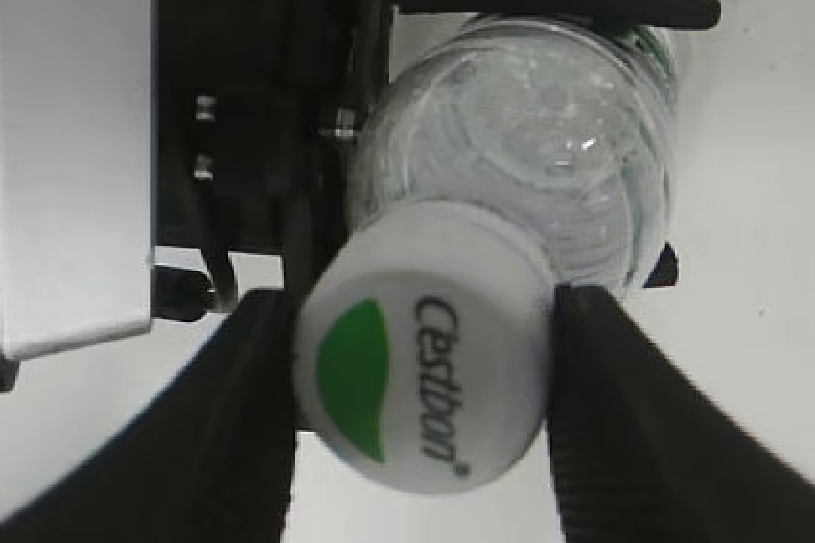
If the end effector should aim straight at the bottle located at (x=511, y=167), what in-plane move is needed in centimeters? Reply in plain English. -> Just 1.4 cm to the right and 1.2 cm up.
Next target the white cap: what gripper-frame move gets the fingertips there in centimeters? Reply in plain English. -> 0.0 cm to the left, 1.5 cm up and 1.4 cm back in the gripper frame.
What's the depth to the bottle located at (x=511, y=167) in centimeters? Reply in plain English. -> 14.5 cm.
